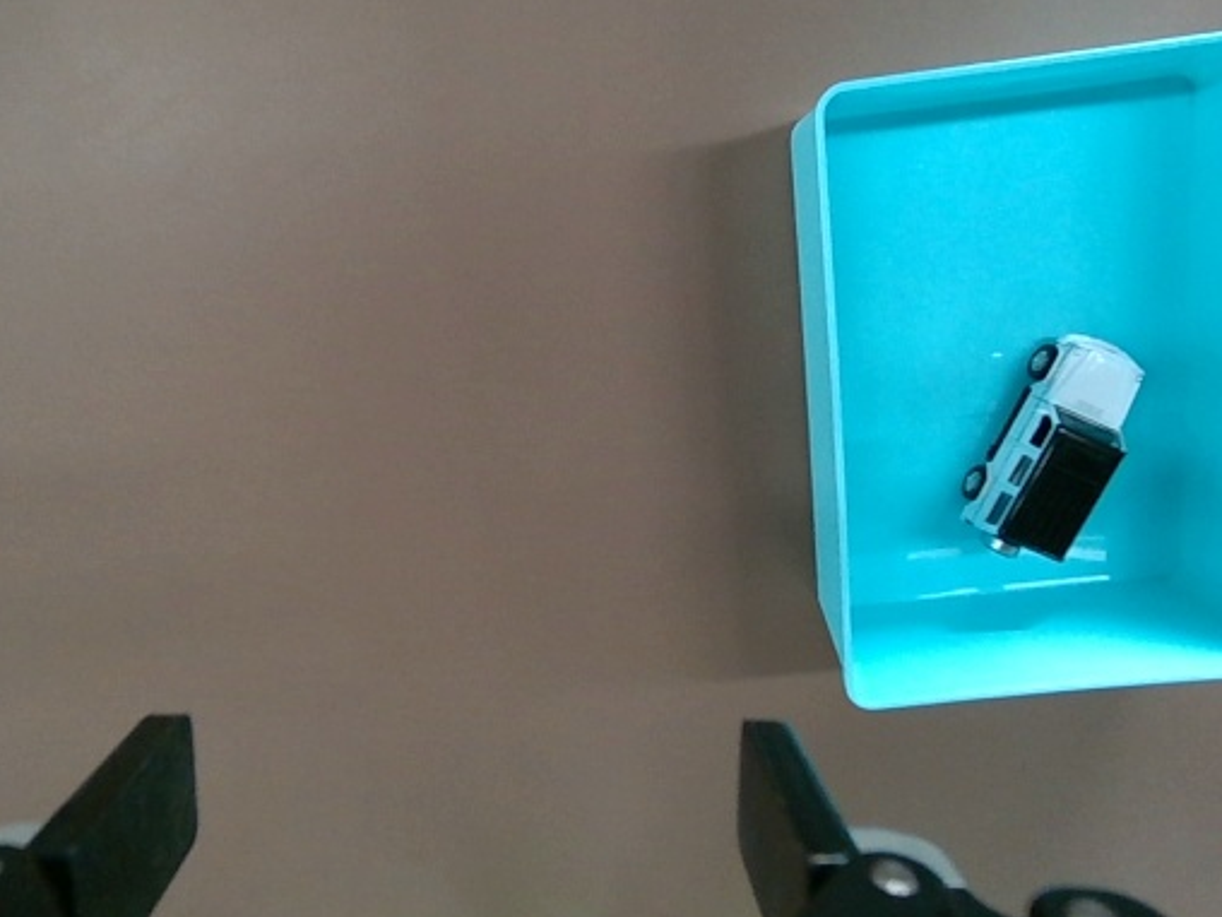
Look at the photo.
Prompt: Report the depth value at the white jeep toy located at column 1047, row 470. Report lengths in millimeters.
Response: 519

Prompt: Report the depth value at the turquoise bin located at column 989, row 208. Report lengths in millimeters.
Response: 531

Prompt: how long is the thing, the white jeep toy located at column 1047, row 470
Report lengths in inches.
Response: 5.2

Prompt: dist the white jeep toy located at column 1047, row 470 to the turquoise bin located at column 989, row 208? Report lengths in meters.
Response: 0.152

